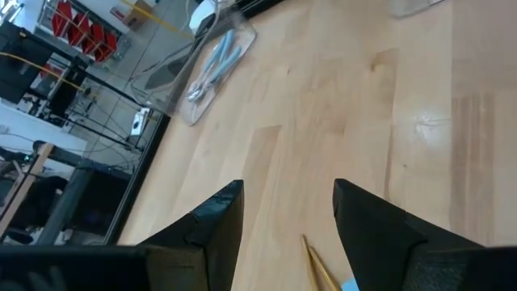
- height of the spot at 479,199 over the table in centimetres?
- About 0.0 centimetres.
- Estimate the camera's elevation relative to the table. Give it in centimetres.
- About 22.3 centimetres.
